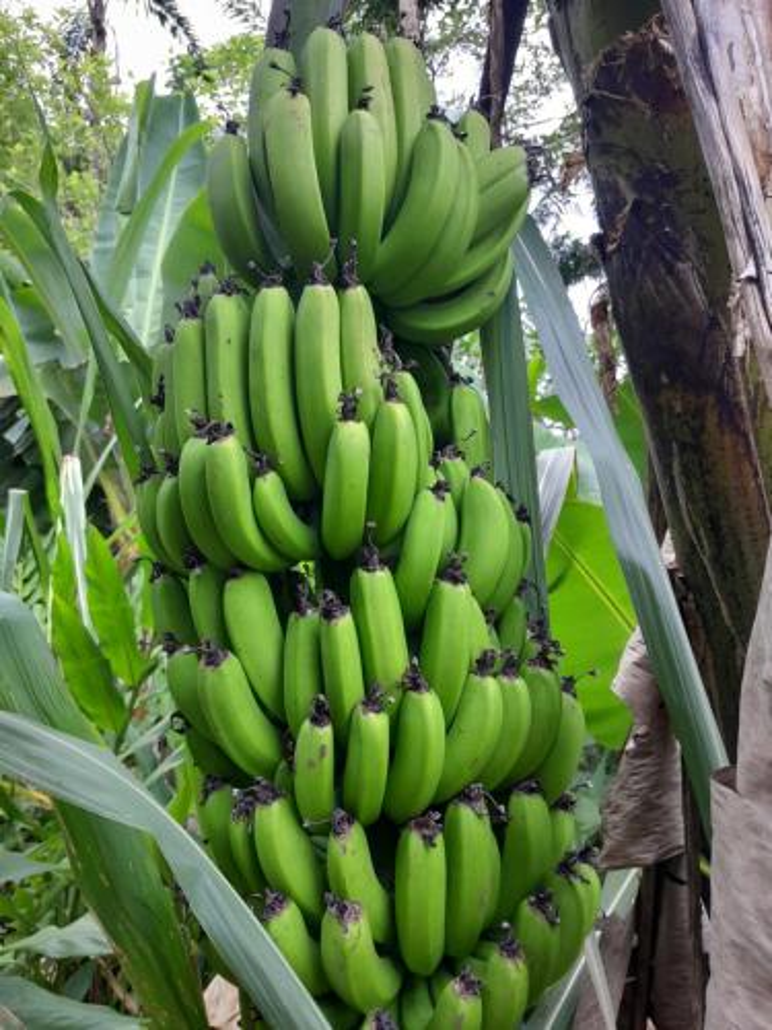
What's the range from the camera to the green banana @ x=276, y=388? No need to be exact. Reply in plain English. It's 1203 millimeters away.
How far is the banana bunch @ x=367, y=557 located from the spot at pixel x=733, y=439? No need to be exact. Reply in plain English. It comes to 286 millimeters.
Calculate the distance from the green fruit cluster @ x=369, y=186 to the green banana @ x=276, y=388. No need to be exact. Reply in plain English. About 176 millimeters, straight-line.
